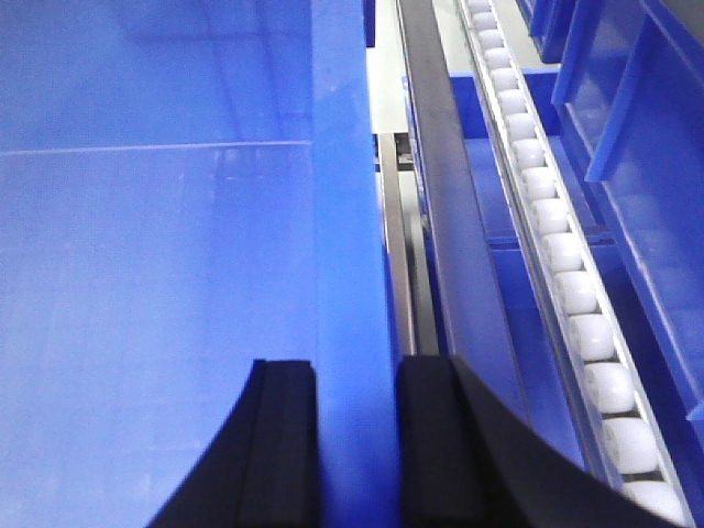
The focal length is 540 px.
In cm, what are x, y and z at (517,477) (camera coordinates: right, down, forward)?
(2.1, 3.0, 7.0)

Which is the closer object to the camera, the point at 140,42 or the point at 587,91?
the point at 140,42

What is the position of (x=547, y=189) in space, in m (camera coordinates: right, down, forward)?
(0.166, -0.048, 0.465)

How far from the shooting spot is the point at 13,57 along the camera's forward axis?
10.28 inches

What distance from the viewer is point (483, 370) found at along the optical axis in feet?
1.008

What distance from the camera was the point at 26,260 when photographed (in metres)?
0.301

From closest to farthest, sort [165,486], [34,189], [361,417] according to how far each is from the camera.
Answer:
[361,417], [165,486], [34,189]

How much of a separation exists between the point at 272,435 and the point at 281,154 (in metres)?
0.259

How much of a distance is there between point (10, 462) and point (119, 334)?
0.073 metres

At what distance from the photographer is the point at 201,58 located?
0.270m

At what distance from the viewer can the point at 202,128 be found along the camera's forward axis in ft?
1.035

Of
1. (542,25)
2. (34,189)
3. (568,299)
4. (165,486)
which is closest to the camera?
(165,486)

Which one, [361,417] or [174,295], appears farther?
[174,295]

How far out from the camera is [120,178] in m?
0.317

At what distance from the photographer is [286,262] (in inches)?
11.71

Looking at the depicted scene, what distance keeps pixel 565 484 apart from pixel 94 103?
0.300 meters

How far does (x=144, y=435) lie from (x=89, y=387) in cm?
3.8

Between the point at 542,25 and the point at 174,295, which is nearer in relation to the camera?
the point at 174,295

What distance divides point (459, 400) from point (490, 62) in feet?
1.839

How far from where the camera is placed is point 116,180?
31.7 centimetres

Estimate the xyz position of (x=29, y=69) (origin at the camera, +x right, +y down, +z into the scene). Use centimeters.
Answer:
(-15.9, -8.7, 26.9)

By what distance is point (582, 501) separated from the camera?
65 mm

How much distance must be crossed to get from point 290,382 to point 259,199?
0.223 meters
